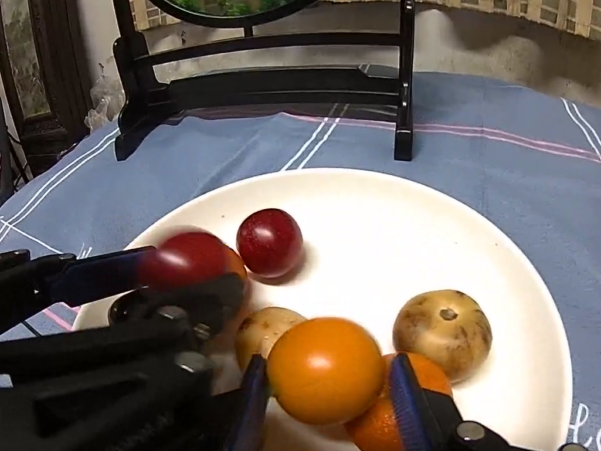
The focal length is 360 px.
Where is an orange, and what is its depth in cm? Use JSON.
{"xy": [325, 370], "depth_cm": 9.6}
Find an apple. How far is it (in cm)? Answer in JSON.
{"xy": [186, 259], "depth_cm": 14.5}
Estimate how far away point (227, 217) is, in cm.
23.6
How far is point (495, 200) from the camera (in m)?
0.258
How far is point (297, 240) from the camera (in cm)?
20.1
